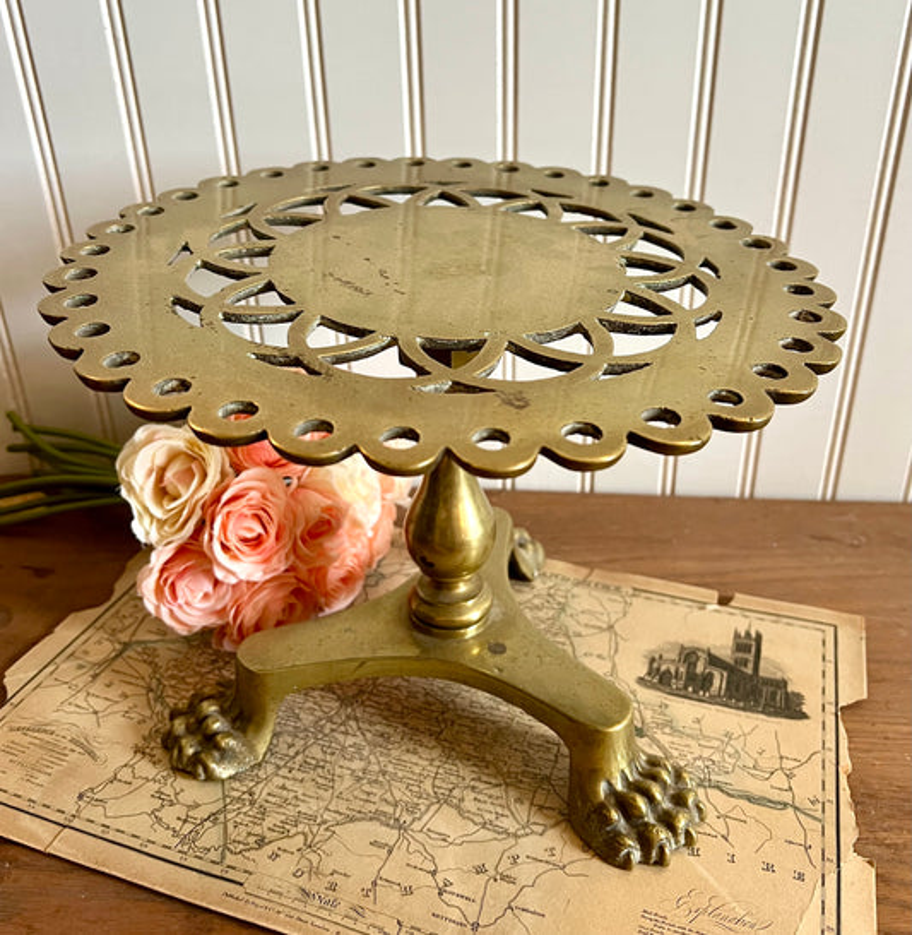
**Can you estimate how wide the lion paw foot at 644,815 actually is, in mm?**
37 mm or so.

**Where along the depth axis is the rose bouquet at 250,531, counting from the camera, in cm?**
I'd say 51.2 cm.

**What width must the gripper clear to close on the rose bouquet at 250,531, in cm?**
Approximately 9.0 cm.

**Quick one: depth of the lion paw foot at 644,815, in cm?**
Roughly 46.2 cm from the viewpoint.

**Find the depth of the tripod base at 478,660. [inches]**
19.5 in or so.

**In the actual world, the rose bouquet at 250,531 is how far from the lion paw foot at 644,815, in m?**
I get 0.164 m.

